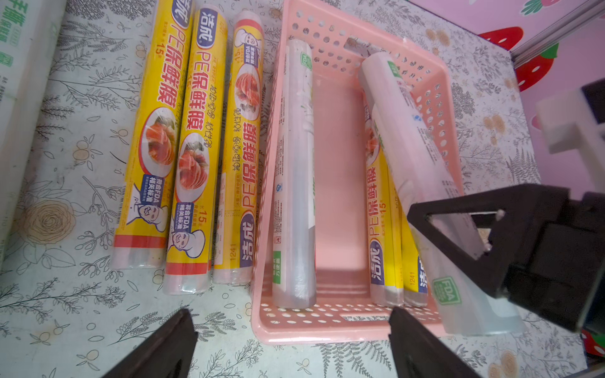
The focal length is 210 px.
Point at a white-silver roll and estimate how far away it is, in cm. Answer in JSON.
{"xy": [295, 180], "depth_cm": 23.3}
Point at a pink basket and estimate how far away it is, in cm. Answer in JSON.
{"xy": [326, 329], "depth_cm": 17.8}
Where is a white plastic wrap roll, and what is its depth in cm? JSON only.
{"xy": [408, 137], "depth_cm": 21.7}
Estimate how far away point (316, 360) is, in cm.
24.6
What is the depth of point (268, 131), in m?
0.26
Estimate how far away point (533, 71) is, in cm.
56.2
